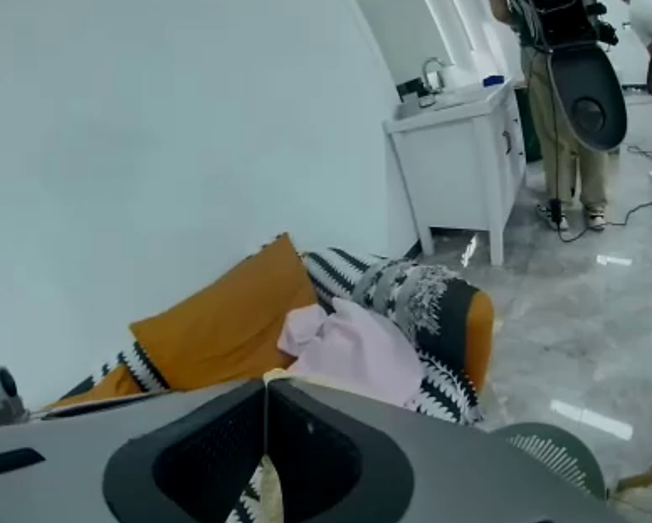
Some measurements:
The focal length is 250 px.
How far back from the lens is the white table at 459,163?
1105 mm.
How far back from the lens is the point at 222,248?
786 mm.
How far back from the lens is the point at 136,150?
563 mm.
How far back from the lens is the point at 252,81?
753 mm.
